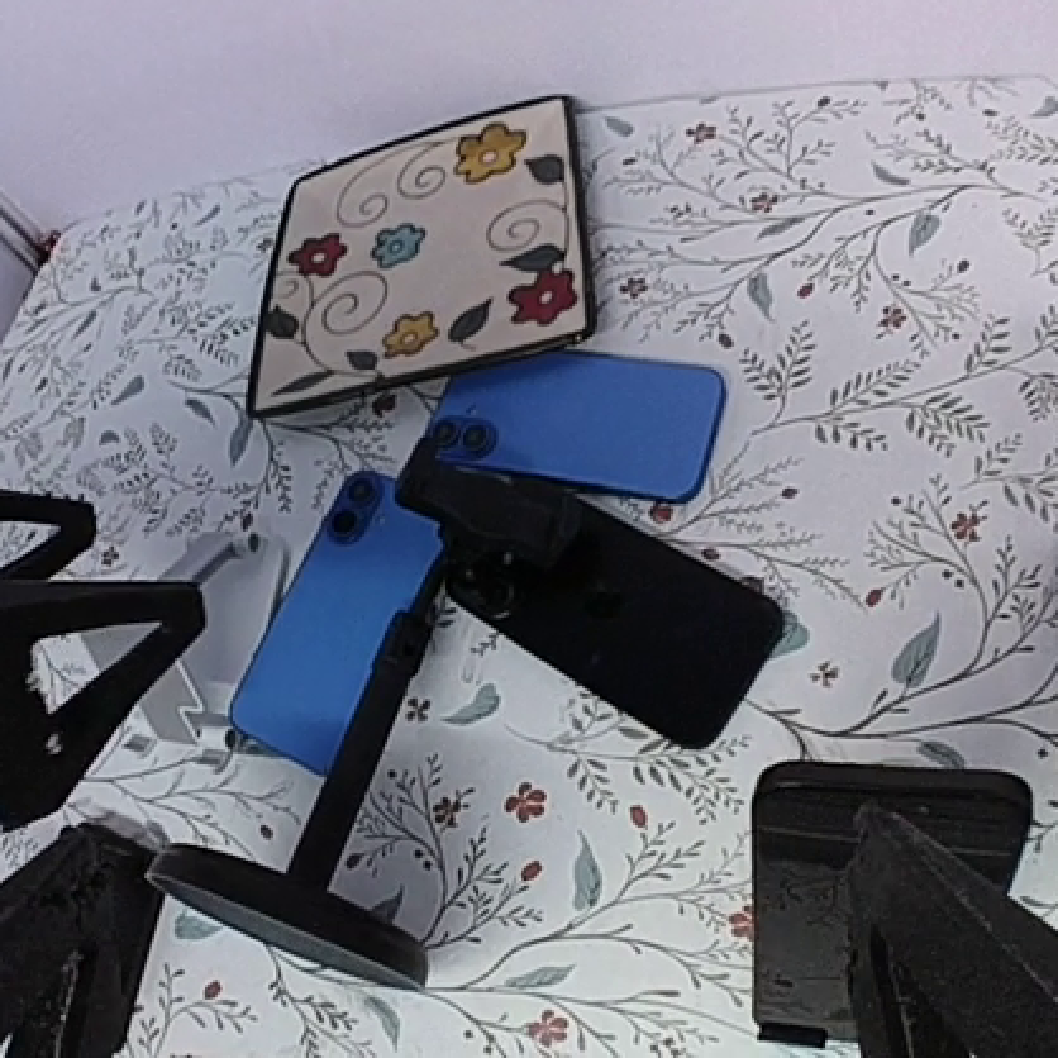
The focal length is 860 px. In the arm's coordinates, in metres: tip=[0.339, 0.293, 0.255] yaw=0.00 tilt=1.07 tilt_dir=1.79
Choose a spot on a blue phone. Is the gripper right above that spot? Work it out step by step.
Blue phone: at (598, 423)
Going straight down, the gripper lands at: (727, 916)
Gap right in the picture ≈ -0.030 m
Gap up in the picture ≈ 0.227 m
Picture right, in the arm's axes = (cos(yaw), sin(yaw)) = (cos(0.00), sin(0.00)) = (1.000, 0.000)
Picture up, in the arm's axes = (-sin(yaw), cos(yaw)) = (0.000, 1.000)
Move = gap right * picture right + gap up * picture up = -0.030 * (1.000, 0.000) + 0.227 * (0.000, 1.000) = (-0.030, 0.227) m
New position = tip + move = (0.339, 0.293) + (-0.030, 0.227) = (0.309, 0.520) m
Length of the move = sqrt((-0.030)^2 + 0.227^2) = 0.229 m
Lined up (within 0.02 m)? 0.229 >= 0.02, so no
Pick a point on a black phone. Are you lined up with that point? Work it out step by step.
Black phone: at (659, 634)
Going straight down, the gripper lands at: (727, 916)
Gap right in the picture ≈ -0.015 m
Gap up in the picture ≈ 0.118 m
Picture right, in the arm's axes = (cos(yaw), sin(yaw)) = (cos(0.00), sin(0.00)) = (1.000, 0.000)
Picture up, in the arm's axes = (-sin(yaw), cos(yaw)) = (0.000, 1.000)
Move = gap right * picture right + gap up * picture up = -0.015 * (1.000, 0.000) + 0.118 * (0.000, 1.000) = (-0.015, 0.118) m
New position = tip + move = (0.339, 0.293) + (-0.015, 0.118) = (0.324, 0.411) m
Length of the move = sqrt((-0.015)^2 + 0.118^2) = 0.119 m
Lined up (within 0.02 m)? 0.119 >= 0.02, so no
